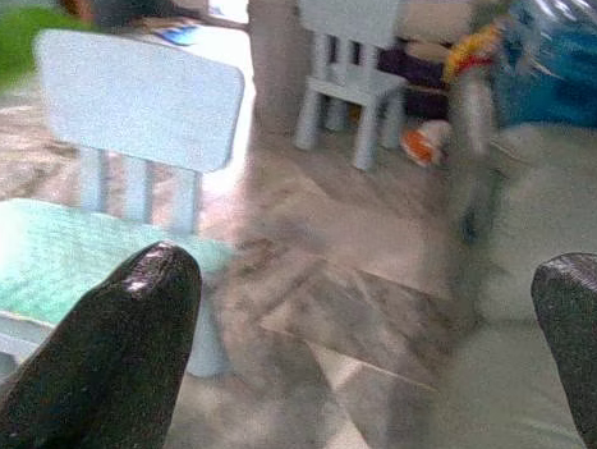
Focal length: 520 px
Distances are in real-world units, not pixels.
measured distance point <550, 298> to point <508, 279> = 57.4 cm
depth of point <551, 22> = 95.9 cm
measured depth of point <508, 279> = 62.5 cm
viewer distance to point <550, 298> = 9.4 cm
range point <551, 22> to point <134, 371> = 109.4 cm
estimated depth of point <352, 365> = 113.2 cm
